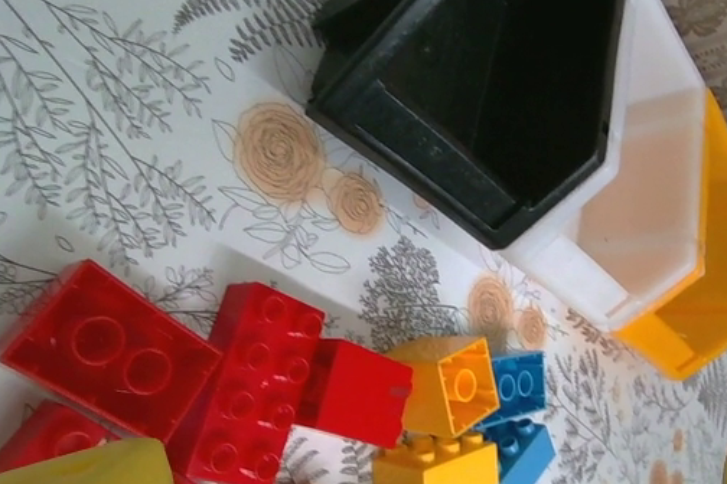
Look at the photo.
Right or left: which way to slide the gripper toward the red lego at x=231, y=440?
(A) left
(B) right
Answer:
(A) left
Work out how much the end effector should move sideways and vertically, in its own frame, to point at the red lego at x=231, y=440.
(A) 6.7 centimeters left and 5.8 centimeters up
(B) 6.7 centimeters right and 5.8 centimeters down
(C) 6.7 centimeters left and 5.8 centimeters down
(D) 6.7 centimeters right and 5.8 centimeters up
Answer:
(C) 6.7 centimeters left and 5.8 centimeters down
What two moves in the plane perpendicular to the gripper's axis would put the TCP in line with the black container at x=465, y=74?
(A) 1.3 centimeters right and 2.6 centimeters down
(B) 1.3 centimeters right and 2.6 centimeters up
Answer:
(B) 1.3 centimeters right and 2.6 centimeters up
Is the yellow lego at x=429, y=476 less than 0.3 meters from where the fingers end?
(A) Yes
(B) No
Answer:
(A) Yes
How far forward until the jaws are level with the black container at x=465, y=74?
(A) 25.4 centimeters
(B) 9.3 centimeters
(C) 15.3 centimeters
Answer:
(A) 25.4 centimeters
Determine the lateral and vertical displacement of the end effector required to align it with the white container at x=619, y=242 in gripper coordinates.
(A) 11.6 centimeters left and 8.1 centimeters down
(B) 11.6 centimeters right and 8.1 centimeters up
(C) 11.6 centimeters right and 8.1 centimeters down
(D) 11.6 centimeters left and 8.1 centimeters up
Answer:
(C) 11.6 centimeters right and 8.1 centimeters down
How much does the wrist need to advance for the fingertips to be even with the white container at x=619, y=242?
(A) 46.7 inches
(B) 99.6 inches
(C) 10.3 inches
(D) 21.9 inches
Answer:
(C) 10.3 inches
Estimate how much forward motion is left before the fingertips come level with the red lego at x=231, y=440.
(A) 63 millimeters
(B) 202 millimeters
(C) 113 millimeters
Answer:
(A) 63 millimeters
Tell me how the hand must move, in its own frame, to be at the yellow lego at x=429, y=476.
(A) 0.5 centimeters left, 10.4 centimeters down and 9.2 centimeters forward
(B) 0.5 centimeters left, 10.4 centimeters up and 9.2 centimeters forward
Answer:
(A) 0.5 centimeters left, 10.4 centimeters down and 9.2 centimeters forward
